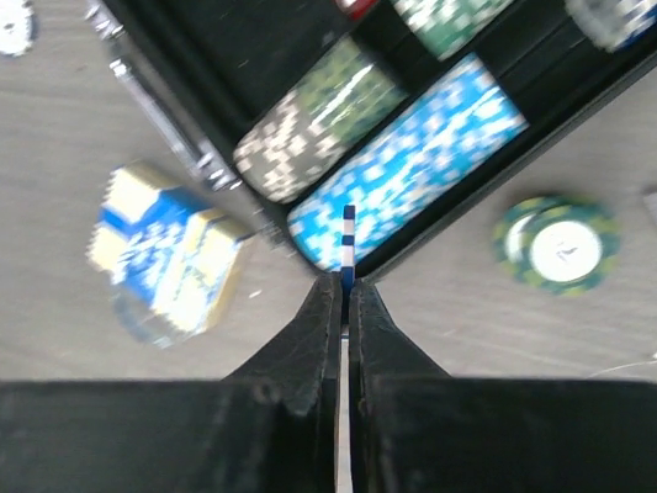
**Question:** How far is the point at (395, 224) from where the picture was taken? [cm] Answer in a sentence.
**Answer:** The depth is 24.0 cm.

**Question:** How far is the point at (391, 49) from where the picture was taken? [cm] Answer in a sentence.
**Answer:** The depth is 24.7 cm.

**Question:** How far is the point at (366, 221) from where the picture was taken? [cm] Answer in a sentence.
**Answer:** The depth is 23.7 cm.

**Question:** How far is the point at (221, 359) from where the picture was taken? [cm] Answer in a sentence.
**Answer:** The depth is 34.3 cm.

